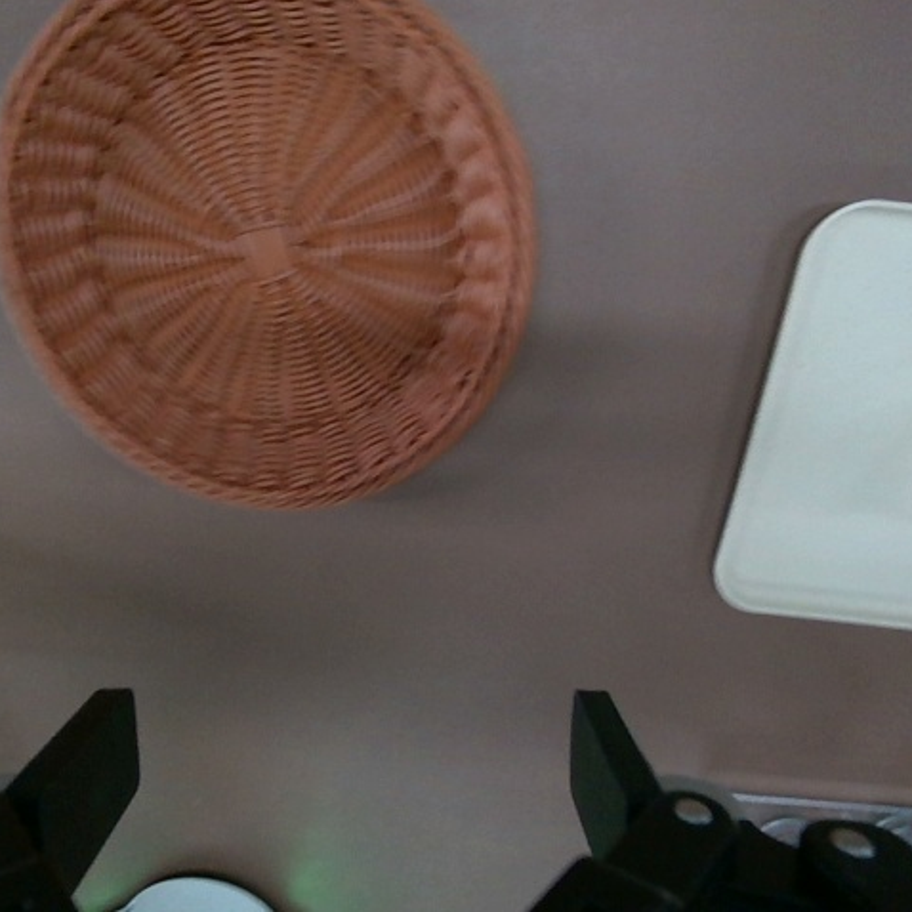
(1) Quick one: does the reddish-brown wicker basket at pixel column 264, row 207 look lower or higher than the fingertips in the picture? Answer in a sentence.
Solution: The reddish-brown wicker basket at pixel column 264, row 207 is higher in the picture.
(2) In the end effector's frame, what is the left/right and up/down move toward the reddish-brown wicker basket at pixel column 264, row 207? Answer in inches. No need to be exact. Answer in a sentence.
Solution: The horizontal and vertical correction to target the reddish-brown wicker basket is 3 inches left and 6 inches up.
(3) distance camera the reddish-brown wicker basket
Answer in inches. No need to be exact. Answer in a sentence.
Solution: The camera is separated from the reddish-brown wicker basket by 17 inches.
